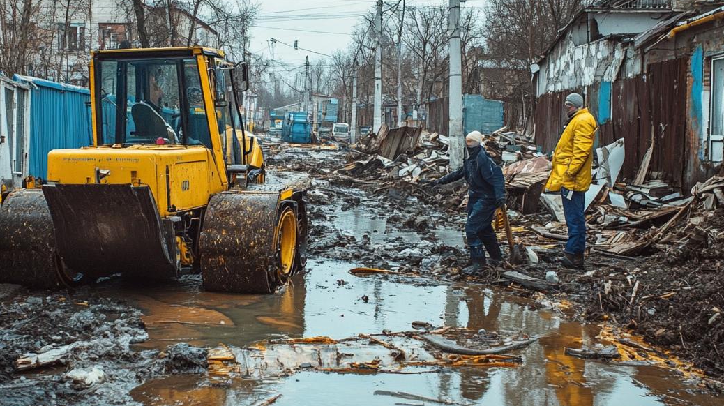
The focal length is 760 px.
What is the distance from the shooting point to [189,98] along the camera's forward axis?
26.1 ft

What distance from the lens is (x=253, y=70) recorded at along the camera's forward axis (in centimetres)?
4823

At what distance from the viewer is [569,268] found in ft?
30.6

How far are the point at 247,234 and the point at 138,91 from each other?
2045 mm

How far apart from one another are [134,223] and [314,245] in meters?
4.62

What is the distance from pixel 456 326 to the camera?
6.85 meters

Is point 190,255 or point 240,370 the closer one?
point 240,370

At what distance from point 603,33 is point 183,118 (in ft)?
54.5

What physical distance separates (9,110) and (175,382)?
7.80 metres

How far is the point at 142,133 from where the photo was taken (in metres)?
8.03

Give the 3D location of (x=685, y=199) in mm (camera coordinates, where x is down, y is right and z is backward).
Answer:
(-68, 5362, -13032)

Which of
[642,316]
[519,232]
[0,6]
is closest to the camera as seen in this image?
[642,316]

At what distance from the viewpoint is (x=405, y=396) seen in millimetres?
4989

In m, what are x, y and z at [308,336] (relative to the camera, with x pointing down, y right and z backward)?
(1.11, -0.44, -6.34)

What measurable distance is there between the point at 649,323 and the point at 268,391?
361 centimetres

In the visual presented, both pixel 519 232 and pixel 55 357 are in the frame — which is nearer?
pixel 55 357

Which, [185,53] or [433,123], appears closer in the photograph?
[185,53]

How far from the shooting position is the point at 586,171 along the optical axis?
9.24 m

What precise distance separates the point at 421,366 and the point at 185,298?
2969 mm

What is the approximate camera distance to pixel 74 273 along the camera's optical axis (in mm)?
7817

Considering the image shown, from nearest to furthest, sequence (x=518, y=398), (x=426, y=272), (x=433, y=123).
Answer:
(x=518, y=398) < (x=426, y=272) < (x=433, y=123)

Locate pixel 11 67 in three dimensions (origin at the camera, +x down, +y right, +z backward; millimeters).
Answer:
(-2911, -7521, -15946)

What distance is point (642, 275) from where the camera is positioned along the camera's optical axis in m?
8.28
